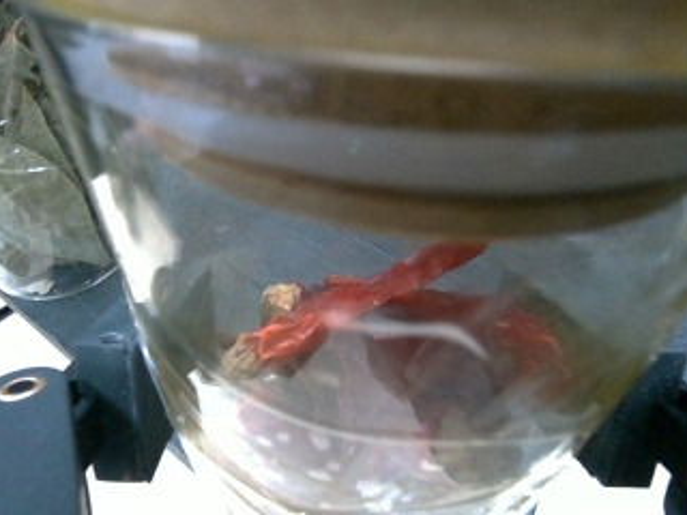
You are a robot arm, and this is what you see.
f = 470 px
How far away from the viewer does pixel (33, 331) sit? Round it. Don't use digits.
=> forty-four centimetres
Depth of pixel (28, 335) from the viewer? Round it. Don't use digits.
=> forty-four centimetres
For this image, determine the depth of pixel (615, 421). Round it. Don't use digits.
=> eight centimetres
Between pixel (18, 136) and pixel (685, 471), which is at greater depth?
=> pixel (18, 136)
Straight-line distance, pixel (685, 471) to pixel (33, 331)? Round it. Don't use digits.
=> fifty-two centimetres
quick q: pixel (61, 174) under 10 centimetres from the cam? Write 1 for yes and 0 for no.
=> 0
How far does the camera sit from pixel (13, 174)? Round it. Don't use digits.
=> seventeen centimetres
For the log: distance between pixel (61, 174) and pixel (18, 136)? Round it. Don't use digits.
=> two centimetres
